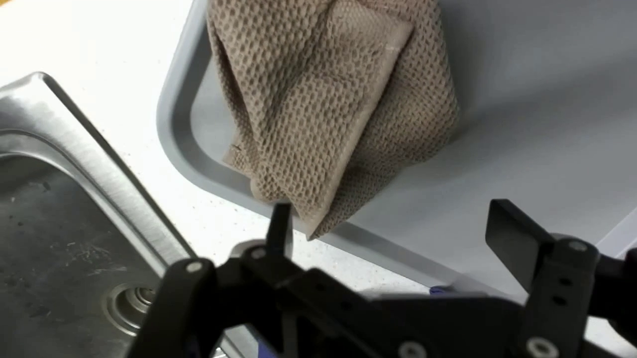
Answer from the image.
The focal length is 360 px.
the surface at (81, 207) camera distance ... 0.459 metres
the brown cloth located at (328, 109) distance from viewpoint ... 0.220 metres
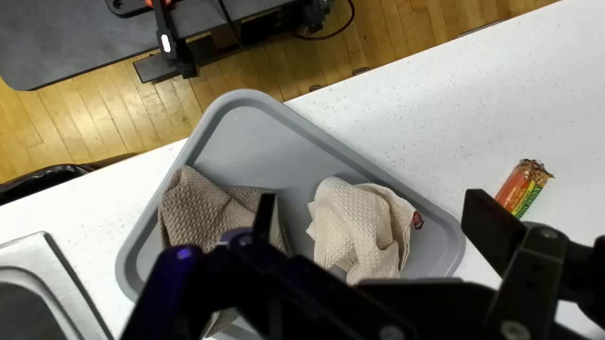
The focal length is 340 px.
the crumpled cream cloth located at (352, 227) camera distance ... 0.389 metres
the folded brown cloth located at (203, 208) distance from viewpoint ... 0.396 metres
